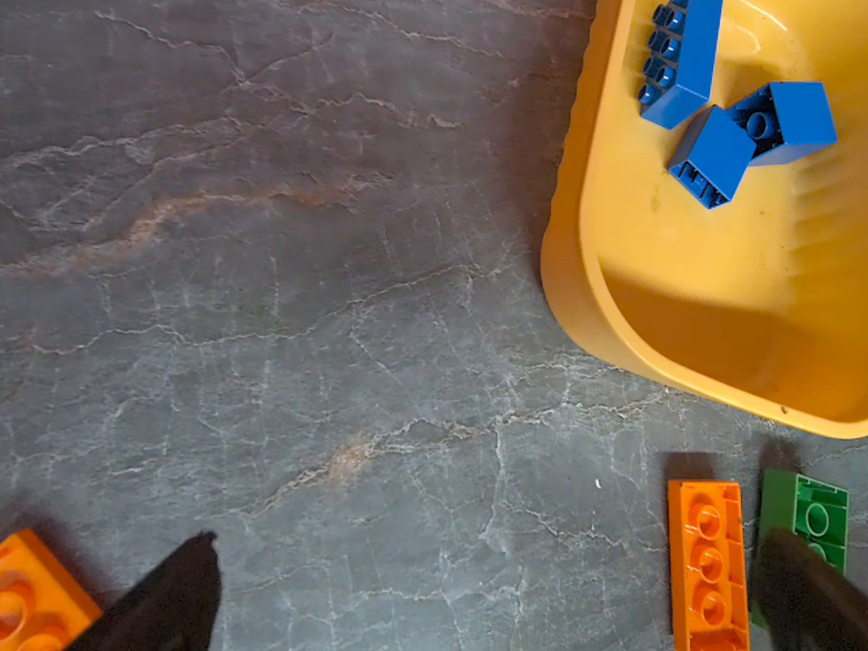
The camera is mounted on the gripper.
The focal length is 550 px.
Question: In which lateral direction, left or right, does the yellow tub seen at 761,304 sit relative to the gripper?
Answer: right

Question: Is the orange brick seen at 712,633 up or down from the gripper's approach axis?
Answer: down

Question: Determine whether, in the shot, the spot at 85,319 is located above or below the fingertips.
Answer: above

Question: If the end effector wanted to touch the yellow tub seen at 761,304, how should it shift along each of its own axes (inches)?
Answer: right by 5.7 in; down by 2.5 in; forward by 7.1 in

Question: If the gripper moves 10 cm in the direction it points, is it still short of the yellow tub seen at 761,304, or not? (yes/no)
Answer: yes

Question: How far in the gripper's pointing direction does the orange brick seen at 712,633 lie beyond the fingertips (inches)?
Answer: about 3.0 in

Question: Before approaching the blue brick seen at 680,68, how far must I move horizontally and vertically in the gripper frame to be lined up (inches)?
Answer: right by 3.7 in; up by 1.7 in

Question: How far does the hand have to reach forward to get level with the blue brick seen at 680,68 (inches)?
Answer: about 8.1 in

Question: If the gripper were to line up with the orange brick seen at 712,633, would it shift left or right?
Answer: right

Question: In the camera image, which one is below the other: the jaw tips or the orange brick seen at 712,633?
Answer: the orange brick seen at 712,633

